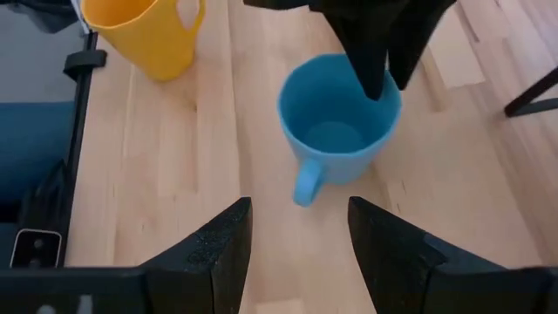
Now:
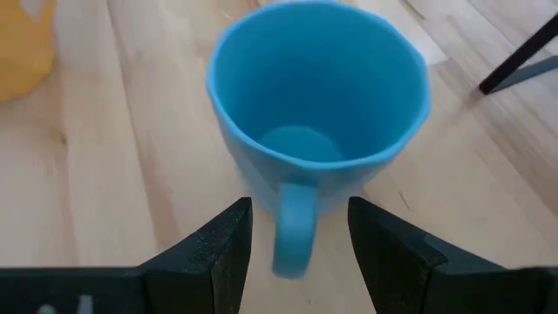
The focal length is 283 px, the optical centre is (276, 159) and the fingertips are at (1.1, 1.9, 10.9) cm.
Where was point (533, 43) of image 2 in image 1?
[542, 83]
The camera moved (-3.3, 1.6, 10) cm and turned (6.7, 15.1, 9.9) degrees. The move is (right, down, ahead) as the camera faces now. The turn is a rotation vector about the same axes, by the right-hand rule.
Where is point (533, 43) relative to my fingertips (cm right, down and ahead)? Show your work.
Match in image 1: (542, 83)
Lens distortion: small
With the camera's turn undone = (542, 83) rotated by (-6.7, -15.1, -9.9) degrees = (412, 97)
Parallax in x = 412 - 533 = -121 px
Pixels from centre = 412 - 276 = 136 px
Depth = (focal length * move right - pixels from centre * move ahead) / parallax = (283 * (-3.3) - 136 * 10) / (-121) = (-933.9 - 1360) / (-121) = -2293.9 / (-121) = 19.0 cm
Right of the camera ~ 17.4 cm
Down from the camera ~ -7.9 cm
From the fingertips = (right, down, depth) - fingertips = (17.4, -7.9, 19.0) - (1.1, 1.9, 10.9) = (16.3, -9.8, 8.1) cm
Is that point where the fingertips would close? no
